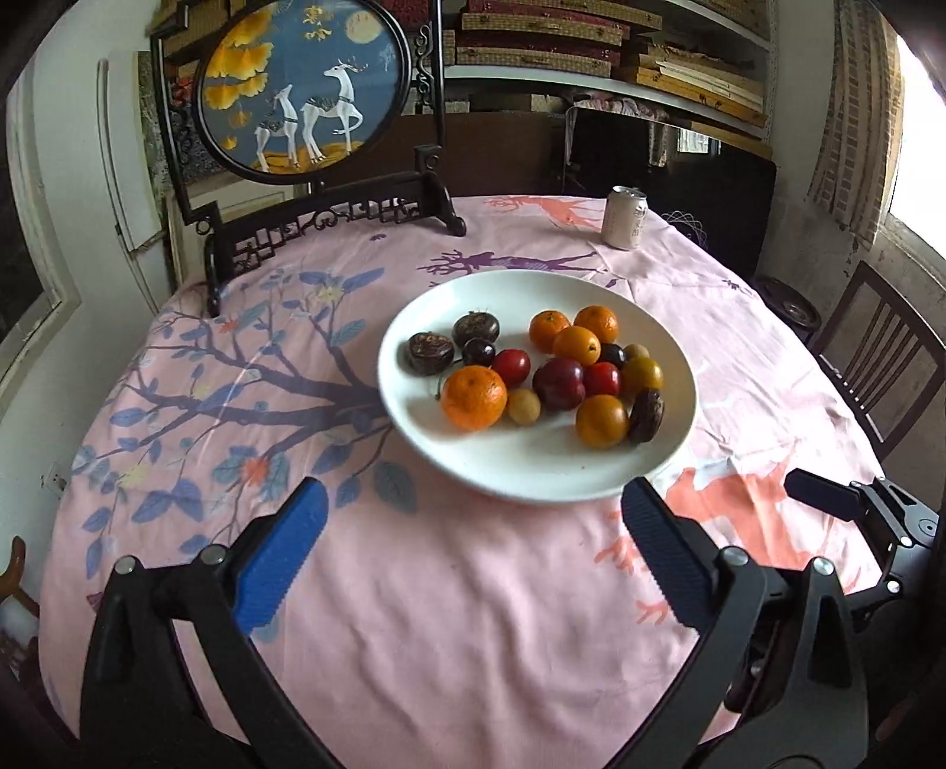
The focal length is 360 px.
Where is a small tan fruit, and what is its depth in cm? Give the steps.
Position in the image: (524, 406)
Endpoints: (521, 426), (525, 388)
Size in pixels = sqrt((525 - 521)^2 + (426 - 388)^2) = 38 px
Actual size ≈ 2.6 cm
Distance = focal length * actual size / size in pixels = 360 * 2.6 / 38 = 24.6 cm
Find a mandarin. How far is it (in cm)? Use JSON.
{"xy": [473, 397], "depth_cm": 23.7}
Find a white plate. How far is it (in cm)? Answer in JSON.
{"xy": [533, 480], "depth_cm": 22.6}
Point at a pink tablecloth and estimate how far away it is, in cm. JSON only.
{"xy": [414, 592], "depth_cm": 18.1}
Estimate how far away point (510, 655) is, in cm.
15.4
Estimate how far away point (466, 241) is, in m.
0.506
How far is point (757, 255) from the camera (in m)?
1.173
